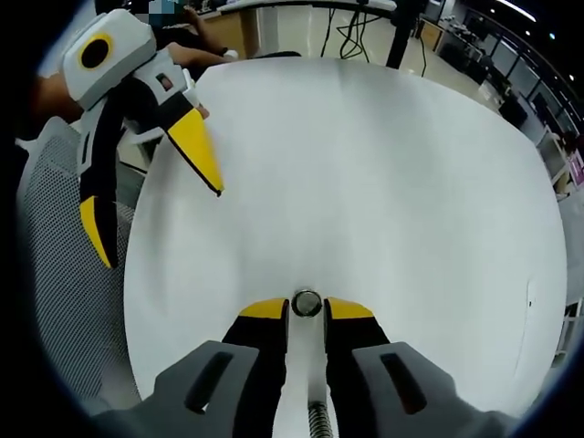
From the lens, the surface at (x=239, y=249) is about 15.3 cm away.
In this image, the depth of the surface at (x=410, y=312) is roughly 13.2 cm.
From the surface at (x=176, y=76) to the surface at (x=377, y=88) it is 28.7 cm.
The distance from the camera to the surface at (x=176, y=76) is 8.3 cm.
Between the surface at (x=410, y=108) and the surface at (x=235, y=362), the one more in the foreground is the surface at (x=235, y=362).
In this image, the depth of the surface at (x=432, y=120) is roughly 22.3 cm.
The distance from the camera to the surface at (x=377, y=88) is 24.5 cm.
